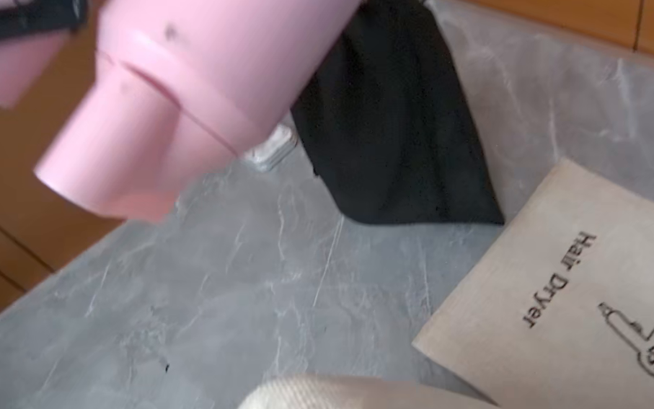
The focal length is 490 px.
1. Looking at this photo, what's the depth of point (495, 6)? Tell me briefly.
Roughly 66.6 cm.
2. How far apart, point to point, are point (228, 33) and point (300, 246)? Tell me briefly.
roughly 33.0 cm
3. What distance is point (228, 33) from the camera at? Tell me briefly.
15.8 cm, roughly.
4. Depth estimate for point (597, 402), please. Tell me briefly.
29.0 cm.
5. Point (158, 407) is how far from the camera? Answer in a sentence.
The camera is 41.6 cm from point (158, 407).
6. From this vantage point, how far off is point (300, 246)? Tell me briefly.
About 47.6 cm from the camera.
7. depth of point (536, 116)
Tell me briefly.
Close to 47.8 cm.
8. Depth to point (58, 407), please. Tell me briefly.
Estimated at 45.5 cm.
